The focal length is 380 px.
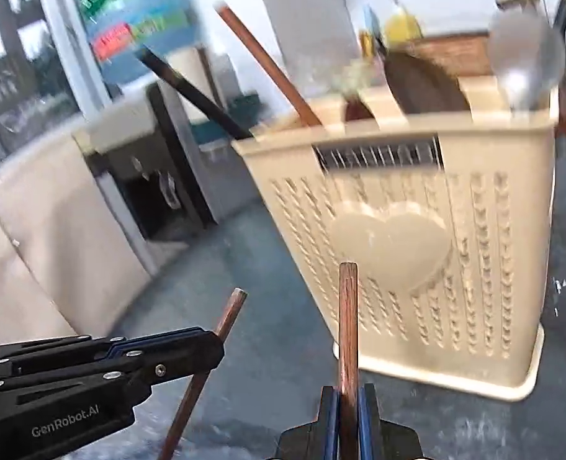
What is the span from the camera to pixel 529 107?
12.3cm

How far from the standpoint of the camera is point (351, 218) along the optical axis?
0.165m

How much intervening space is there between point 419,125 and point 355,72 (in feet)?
2.719

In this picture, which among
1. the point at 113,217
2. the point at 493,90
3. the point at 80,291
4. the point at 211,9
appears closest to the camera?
the point at 493,90

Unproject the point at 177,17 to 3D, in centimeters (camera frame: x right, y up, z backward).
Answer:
(-28.1, 53.7, -82.7)

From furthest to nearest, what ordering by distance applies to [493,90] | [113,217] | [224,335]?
[113,217] > [224,335] > [493,90]

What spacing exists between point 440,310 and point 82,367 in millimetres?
159

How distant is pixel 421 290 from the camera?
167 mm

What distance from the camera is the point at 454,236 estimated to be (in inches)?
5.46

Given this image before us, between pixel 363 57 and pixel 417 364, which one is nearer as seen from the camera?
pixel 417 364

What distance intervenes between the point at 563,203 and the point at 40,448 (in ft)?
1.398

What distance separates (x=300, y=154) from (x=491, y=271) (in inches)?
3.68

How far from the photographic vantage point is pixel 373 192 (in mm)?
151

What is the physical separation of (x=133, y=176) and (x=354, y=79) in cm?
60.3

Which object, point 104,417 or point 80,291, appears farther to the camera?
point 80,291

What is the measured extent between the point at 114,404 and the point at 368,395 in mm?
82

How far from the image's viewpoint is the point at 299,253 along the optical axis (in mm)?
206

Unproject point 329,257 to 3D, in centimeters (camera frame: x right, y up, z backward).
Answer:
(2.3, -1.4, -19.2)

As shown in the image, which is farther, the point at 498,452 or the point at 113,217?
the point at 113,217

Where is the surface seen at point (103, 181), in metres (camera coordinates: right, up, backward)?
(-0.520, 0.156, -1.013)

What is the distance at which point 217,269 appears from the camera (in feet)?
1.423

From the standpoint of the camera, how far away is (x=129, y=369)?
128mm

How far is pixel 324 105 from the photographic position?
22.1cm
